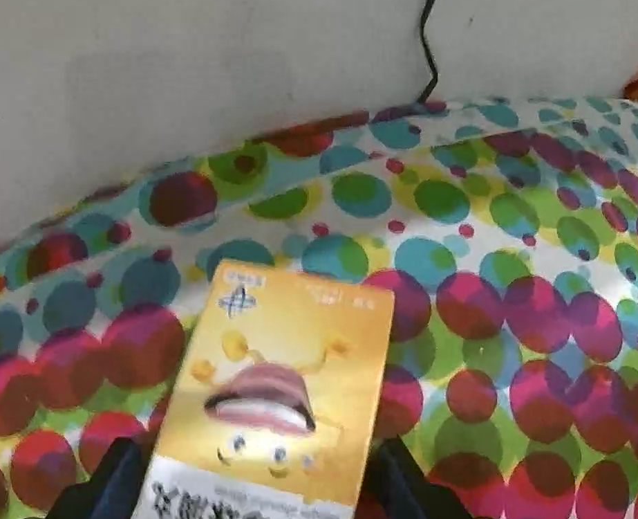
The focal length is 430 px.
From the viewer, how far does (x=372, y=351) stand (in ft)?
0.351

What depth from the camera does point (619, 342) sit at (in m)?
0.144

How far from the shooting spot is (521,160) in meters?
0.196

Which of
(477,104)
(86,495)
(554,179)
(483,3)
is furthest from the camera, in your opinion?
(477,104)

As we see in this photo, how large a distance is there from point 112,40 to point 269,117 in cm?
7.9

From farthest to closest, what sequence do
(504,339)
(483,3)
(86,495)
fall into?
(483,3) > (504,339) > (86,495)

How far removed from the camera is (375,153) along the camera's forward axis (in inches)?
7.42

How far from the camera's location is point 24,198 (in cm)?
15.6

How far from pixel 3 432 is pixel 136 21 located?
15.8 cm

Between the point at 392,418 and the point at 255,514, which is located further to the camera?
the point at 392,418

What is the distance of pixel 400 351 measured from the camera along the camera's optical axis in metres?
0.139

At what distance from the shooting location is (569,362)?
0.454ft

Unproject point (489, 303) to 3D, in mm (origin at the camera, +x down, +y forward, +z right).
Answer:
(14, 150, 64)

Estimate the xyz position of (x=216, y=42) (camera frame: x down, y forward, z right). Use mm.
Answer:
(-85, 146, -36)

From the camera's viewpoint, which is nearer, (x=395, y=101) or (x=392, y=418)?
(x=392, y=418)

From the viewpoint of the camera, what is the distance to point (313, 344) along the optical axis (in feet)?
0.353

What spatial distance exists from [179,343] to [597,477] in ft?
0.525

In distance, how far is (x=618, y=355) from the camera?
0.140m

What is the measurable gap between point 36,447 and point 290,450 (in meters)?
0.096

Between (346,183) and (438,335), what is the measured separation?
7.4 centimetres

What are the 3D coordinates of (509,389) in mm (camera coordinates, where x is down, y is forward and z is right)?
(42, 132, 68)

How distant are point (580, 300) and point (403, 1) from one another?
143mm

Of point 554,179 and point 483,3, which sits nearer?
point 483,3
